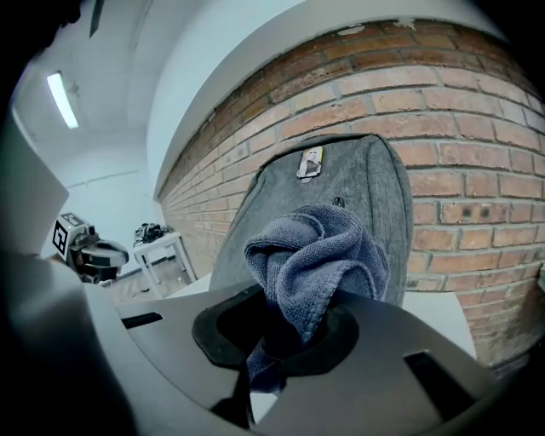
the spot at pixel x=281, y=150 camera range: 330 mm
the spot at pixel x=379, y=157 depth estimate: 131 mm
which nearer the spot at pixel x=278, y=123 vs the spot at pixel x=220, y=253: the spot at pixel x=220, y=253
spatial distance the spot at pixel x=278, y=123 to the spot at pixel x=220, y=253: 352 mm
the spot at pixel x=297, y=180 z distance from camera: 218 mm
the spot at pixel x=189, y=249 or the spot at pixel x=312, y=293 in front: the spot at pixel x=312, y=293
